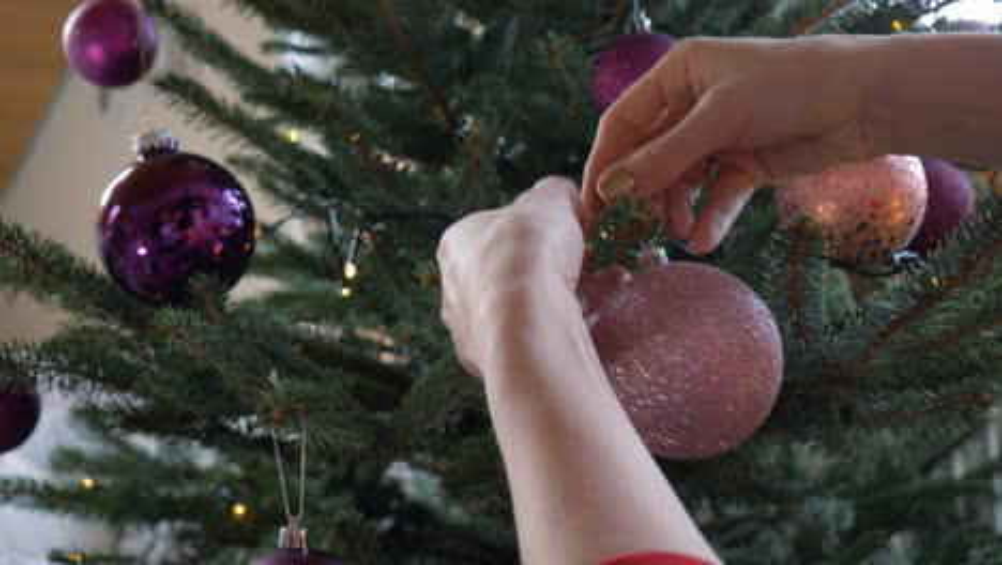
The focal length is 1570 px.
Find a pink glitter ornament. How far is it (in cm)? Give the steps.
Pixel: (688, 356)
Endpoints: (617, 275), (748, 435)
Size in the image = sqrt((748 - 617)^2 + (435 - 275)^2) = 207 px
Physical size ≈ 9.8 cm
Distance from the camera = focal length * physical size / size in the image = 1570 * 9.8 / 207 = 74.3 cm
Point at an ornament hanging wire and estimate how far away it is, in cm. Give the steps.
Pixel: (302, 476)
Endpoints: (296, 521), (300, 429)
Size in the image = sqrt((300 - 296)^2 + (521 - 429)^2) = 92 px
Physical size ≈ 4.9 cm
Distance from the camera = focal length * physical size / size in the image = 1570 * 4.9 / 92 = 83.6 cm
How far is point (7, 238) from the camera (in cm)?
90.9
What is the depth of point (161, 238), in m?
0.931
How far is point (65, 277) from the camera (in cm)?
92.7
